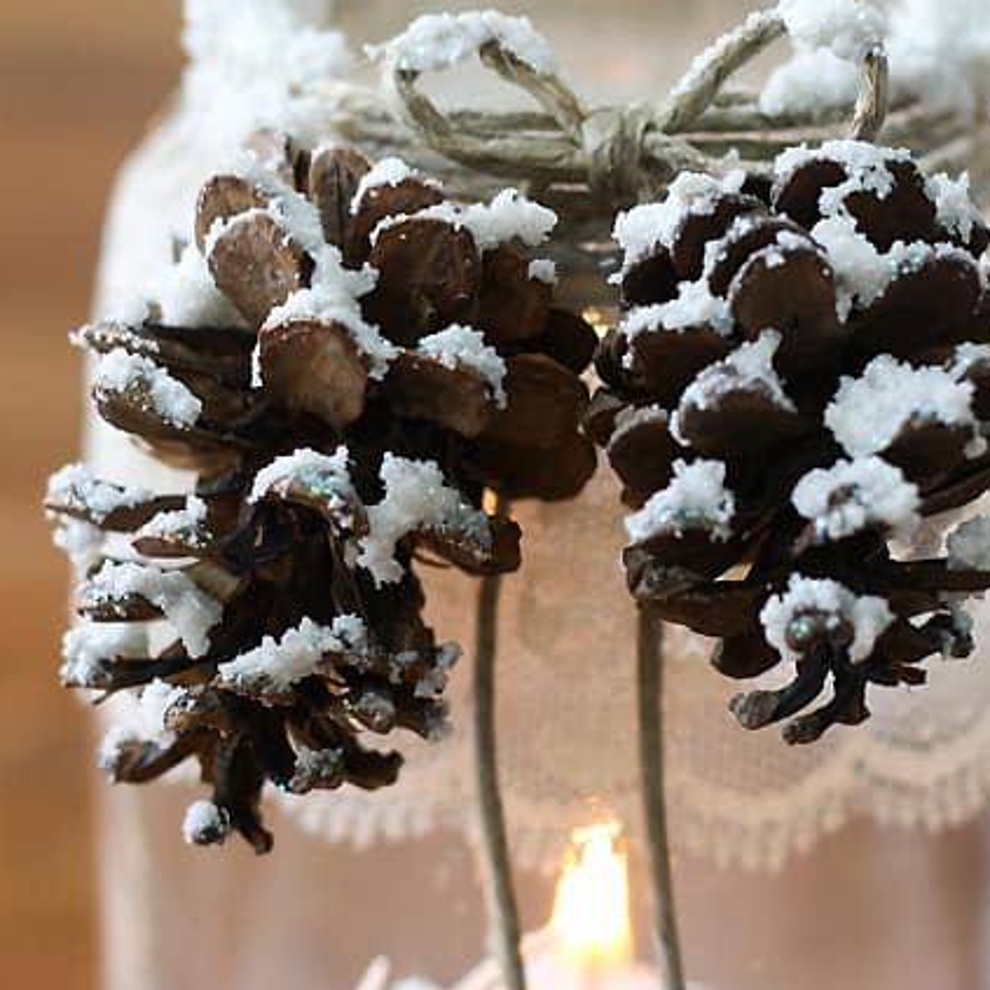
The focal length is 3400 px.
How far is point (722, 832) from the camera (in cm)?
36.0
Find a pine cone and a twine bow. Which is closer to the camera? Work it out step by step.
Pine cone: at (314, 471), depth ≈ 30.4 cm
Twine bow: at (605, 129), depth ≈ 33.5 cm
Depths: 30.4 < 33.5
Answer: pine cone
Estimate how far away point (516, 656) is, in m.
0.354
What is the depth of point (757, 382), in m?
0.299
